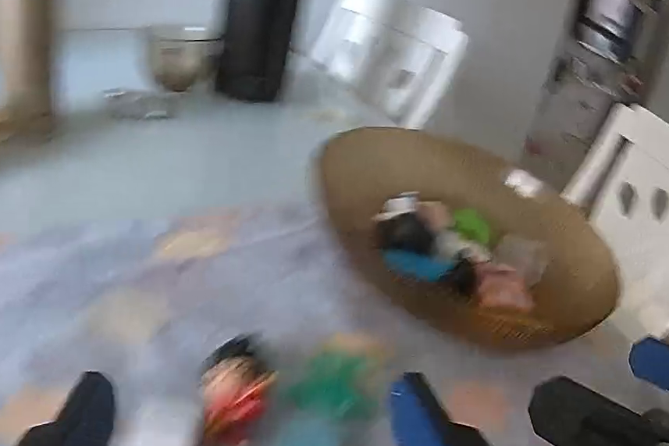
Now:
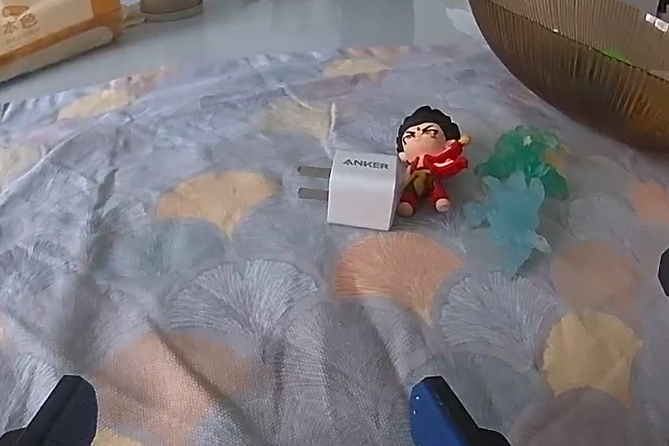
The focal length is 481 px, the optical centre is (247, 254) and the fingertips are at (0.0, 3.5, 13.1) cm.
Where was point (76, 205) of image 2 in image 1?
out of view
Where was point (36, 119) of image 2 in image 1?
out of view
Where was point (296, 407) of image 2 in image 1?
out of view
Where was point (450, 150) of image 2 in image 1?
[247, 398]
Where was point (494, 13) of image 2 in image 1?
[338, 189]
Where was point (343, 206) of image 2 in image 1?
out of view
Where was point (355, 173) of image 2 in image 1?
[155, 428]
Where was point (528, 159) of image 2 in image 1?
[336, 385]
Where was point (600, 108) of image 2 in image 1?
[435, 304]
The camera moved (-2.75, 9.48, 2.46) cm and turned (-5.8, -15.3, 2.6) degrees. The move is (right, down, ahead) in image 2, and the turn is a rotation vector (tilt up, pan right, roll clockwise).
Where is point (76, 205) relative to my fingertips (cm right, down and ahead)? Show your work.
Same point in image 1: out of view, so can't triangulate
Estimated depth ≈ 22.9 cm
Right of the camera ≈ -8.6 cm
Down from the camera ≈ -2.5 cm
From the fingertips = (right, down, depth) − fingertips = (-8.6, -2.5, 22.9) − (0.0, 3.5, 13.1) = (-8.6, -6.0, 9.8) cm
Between the fingers? no
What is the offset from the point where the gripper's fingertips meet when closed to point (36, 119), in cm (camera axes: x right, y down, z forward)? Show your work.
Same point in image 1: out of view, so can't triangulate
Estimated depth ≈ 30.6 cm
Right of the camera ≈ -14.9 cm
Down from the camera ≈ -9.5 cm
From the fingertips = (right, down, depth) − fingertips = (-14.9, -9.5, 30.6) − (0.0, 3.5, 13.1) = (-14.9, -13.0, 17.5) cm
Between the fingers? no
